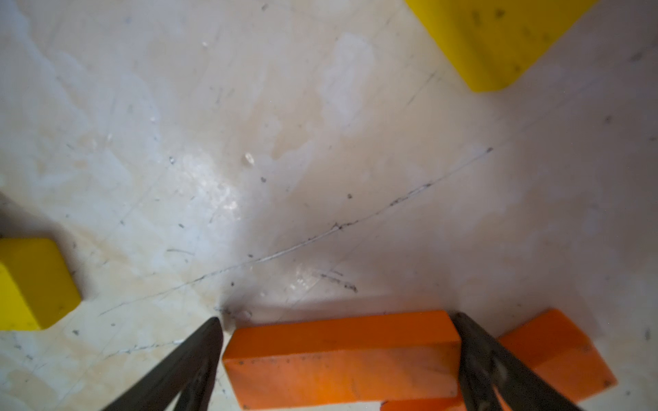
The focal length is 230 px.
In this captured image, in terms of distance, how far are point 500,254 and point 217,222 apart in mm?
107

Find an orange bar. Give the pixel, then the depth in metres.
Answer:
(341, 359), 0.084 metres

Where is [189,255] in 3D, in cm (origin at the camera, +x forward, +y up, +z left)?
(8.9, -1.9, 5.4)

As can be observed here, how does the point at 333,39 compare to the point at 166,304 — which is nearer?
the point at 333,39

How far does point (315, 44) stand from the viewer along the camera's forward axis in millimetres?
67

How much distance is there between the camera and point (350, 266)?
9.0 cm

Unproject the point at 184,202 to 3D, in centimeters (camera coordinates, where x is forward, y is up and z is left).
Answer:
(8.3, 0.0, 5.2)

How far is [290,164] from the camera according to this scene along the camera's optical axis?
3.06 inches

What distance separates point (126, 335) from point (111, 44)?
0.357ft

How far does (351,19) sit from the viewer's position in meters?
0.064

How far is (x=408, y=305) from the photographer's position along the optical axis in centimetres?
9.5

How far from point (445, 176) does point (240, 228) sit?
7.4 centimetres

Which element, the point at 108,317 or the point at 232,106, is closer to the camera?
the point at 232,106

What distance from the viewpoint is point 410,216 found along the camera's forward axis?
0.272ft

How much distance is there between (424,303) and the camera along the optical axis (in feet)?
0.311

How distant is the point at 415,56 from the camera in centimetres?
6.7

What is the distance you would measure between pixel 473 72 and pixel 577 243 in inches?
2.95
